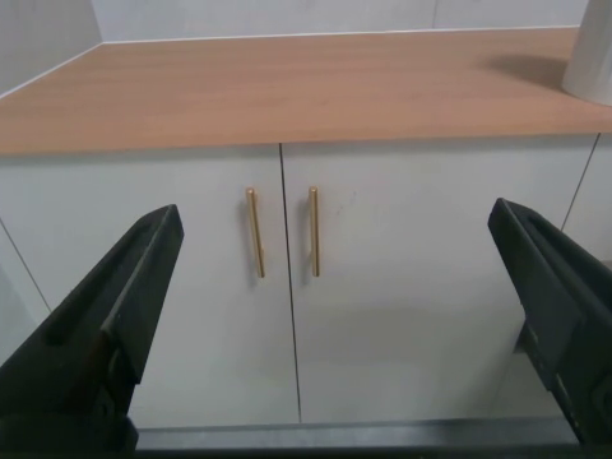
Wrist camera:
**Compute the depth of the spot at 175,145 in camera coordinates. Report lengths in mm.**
I'd say 506 millimeters.

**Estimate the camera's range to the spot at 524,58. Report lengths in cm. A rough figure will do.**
Approximately 75 centimeters.

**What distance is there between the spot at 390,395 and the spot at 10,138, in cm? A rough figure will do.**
I'd say 79 centimeters.

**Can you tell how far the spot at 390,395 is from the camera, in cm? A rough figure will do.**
Approximately 86 centimeters.

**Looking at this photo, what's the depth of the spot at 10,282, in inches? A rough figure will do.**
It's about 26 inches away.

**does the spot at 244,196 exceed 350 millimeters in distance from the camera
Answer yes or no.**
Yes.

